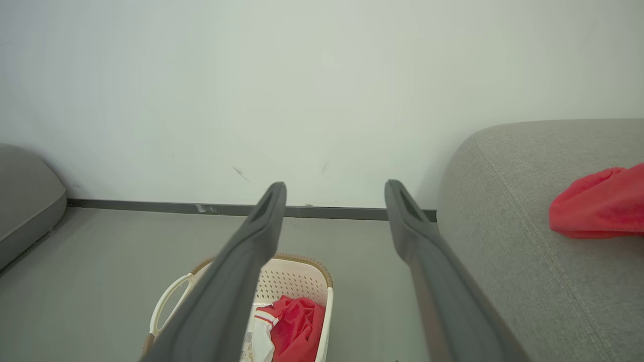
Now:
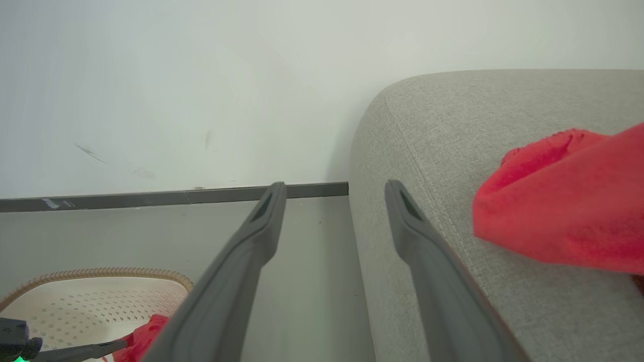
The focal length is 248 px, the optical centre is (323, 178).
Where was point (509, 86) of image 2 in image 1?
[582, 135]
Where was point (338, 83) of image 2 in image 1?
[433, 128]
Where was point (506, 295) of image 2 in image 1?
[572, 265]
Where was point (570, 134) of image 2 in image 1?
[612, 170]
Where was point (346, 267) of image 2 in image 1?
hidden
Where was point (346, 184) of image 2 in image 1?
[434, 211]
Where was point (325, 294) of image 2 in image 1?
[414, 302]
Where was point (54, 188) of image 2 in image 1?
[205, 197]
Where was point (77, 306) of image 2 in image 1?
hidden
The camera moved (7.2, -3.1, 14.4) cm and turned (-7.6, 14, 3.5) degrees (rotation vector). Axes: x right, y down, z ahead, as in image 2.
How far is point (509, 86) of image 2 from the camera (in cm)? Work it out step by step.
Same point in image 1: (582, 135)
Lens distortion: too large to triangulate
Depth by eye ≈ 27.7 cm
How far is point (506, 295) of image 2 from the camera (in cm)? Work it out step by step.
Same point in image 1: (572, 265)
Lens distortion: too large to triangulate
Depth by eye ≈ 13.8 cm
